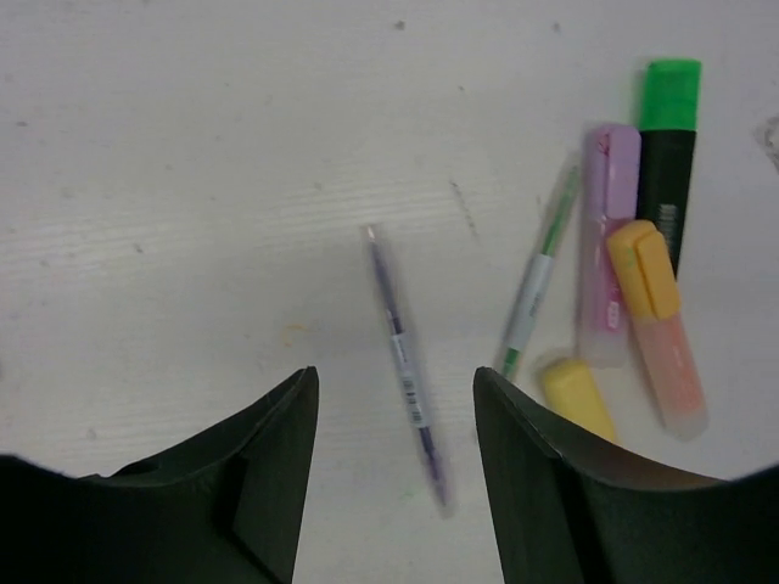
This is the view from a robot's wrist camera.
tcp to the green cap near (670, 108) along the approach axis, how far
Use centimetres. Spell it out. Thirteen centimetres.
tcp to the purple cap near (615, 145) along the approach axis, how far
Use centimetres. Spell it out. Twelve centimetres.
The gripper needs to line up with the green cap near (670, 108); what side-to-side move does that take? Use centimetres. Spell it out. Right: thirteen centimetres.
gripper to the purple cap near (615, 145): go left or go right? Right.
